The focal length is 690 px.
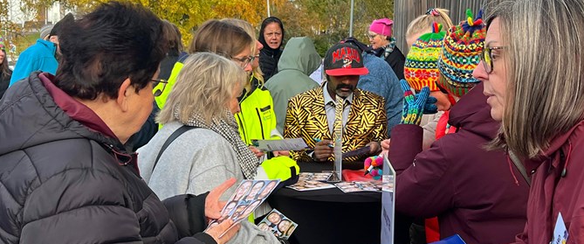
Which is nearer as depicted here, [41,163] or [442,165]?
[41,163]

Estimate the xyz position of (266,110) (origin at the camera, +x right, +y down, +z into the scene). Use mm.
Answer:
(-195, -88, 5323)

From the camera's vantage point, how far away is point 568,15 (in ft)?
6.00

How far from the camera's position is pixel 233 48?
499cm

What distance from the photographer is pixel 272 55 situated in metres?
8.61

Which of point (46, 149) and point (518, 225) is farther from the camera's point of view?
point (518, 225)

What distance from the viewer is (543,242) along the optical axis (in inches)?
77.6

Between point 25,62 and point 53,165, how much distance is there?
4965mm

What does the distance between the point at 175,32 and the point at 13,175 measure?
15.8ft

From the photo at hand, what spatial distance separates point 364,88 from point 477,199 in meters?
3.59

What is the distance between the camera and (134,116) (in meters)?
2.30

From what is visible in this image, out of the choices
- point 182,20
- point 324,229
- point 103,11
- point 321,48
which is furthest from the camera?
point 321,48

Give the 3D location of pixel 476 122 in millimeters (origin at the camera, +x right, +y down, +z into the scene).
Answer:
(822, 4, 3067)

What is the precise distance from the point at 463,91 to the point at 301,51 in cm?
385

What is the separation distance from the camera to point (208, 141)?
353 centimetres

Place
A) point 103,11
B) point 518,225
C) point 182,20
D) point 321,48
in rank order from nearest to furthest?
point 103,11 → point 518,225 → point 182,20 → point 321,48

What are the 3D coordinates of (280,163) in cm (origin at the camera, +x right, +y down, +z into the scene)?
(-7, 26, 426)

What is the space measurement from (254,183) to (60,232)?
119cm

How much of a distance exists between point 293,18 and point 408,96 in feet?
135

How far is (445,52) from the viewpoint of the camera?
339 centimetres

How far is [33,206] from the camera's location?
193 cm

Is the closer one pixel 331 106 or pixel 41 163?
pixel 41 163

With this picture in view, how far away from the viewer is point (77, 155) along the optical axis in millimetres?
2020
